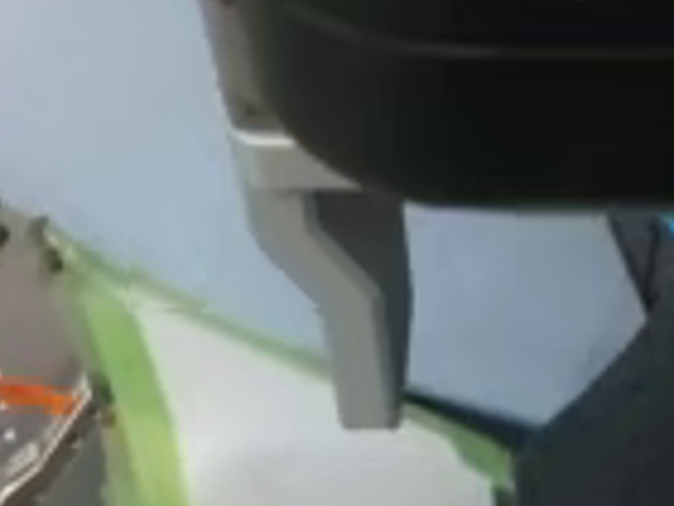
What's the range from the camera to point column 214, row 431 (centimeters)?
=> 70.5cm
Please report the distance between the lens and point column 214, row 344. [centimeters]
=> 80.0cm
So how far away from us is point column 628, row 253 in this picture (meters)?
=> 1.211m
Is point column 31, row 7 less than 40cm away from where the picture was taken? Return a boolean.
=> false
